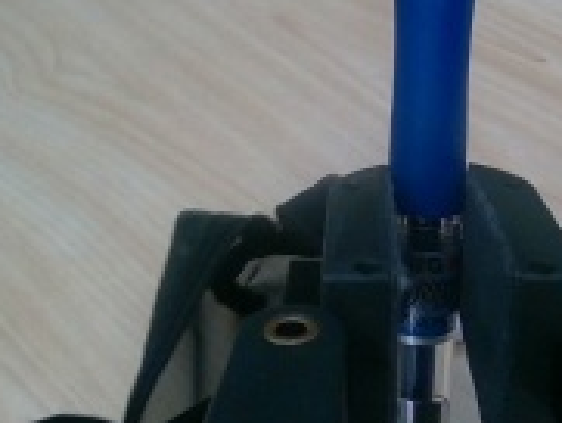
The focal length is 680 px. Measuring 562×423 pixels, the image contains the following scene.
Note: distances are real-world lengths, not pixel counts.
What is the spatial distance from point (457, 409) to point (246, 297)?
3.66 inches

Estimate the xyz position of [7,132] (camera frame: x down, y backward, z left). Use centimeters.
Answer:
(-4.2, -37.4, 14.2)

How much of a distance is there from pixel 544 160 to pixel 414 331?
0.714ft

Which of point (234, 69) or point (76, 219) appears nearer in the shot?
point (76, 219)

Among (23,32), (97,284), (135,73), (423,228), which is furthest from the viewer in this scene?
(23,32)

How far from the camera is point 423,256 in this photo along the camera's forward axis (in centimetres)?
10.8

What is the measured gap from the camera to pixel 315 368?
68 mm

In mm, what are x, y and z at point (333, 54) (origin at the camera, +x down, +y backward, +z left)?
(-85, -363, -29)

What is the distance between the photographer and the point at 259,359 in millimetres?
69

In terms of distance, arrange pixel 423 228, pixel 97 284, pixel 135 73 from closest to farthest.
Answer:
pixel 423 228 < pixel 97 284 < pixel 135 73

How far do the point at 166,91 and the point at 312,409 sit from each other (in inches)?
12.77

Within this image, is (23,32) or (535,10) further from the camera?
(23,32)

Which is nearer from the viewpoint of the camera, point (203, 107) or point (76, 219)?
point (76, 219)

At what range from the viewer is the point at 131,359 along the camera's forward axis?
0.280 meters

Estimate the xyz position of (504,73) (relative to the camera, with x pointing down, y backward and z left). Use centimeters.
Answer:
(-7.0, -33.1, -11.4)

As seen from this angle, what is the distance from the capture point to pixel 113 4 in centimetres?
42.6

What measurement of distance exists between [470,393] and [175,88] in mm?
223

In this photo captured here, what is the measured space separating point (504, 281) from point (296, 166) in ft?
0.810

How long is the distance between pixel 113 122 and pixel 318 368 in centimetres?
31.5

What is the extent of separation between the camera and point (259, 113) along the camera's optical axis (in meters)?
0.347

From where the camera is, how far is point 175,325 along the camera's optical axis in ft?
0.671

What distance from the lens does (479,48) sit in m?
0.346

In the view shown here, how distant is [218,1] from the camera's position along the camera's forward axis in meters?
0.408
